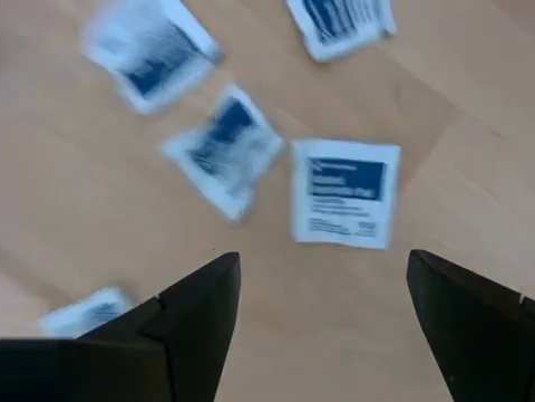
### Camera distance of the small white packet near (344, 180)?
0.170 m

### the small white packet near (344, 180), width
0.049 m

